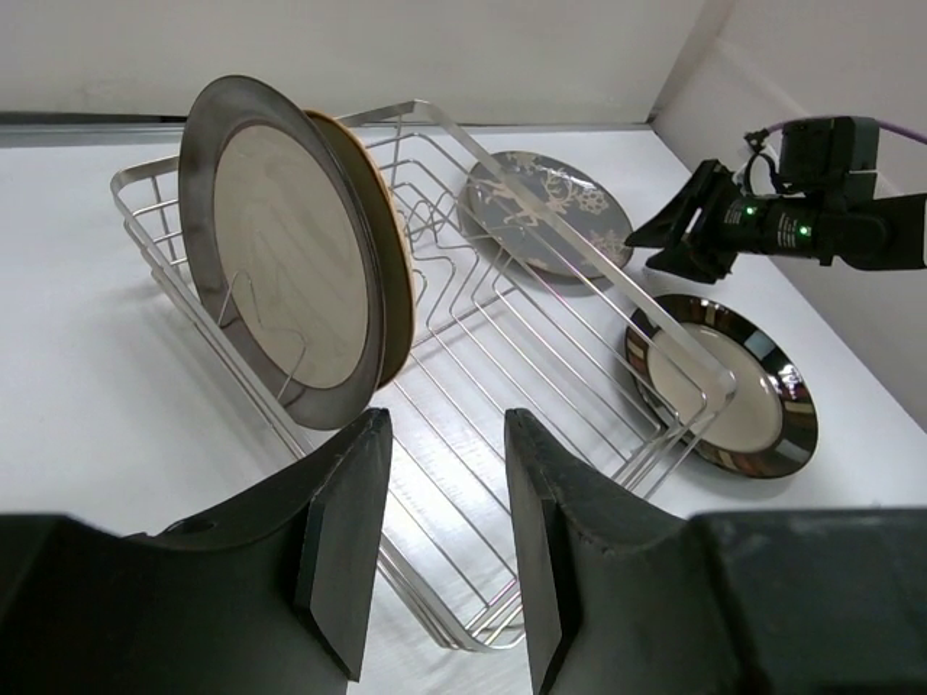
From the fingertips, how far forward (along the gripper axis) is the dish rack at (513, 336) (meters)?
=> 0.281 m
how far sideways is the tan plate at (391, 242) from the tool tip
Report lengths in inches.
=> Left 1.4 in
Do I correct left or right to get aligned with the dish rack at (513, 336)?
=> Right
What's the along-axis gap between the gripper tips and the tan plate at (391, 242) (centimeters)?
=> 16.6 cm
